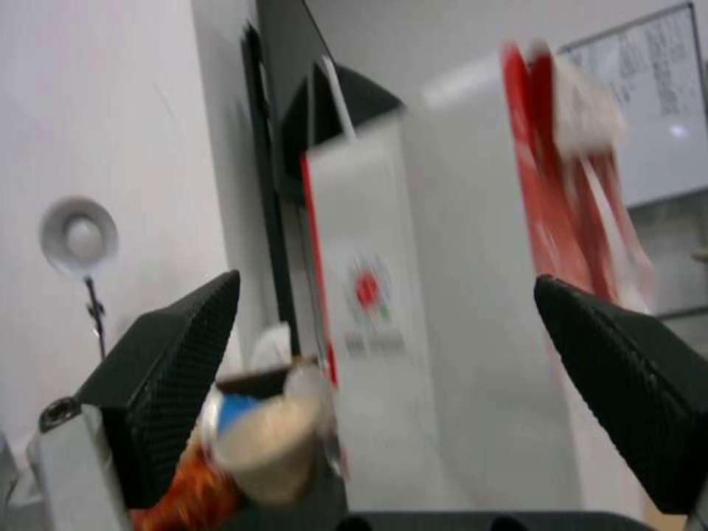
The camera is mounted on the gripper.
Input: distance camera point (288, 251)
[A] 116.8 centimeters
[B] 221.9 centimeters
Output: [A]
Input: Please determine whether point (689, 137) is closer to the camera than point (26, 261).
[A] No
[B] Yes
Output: [A]
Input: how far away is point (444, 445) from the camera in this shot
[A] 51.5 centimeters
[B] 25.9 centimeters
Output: [B]
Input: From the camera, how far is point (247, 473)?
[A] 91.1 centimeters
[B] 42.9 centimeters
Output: [B]
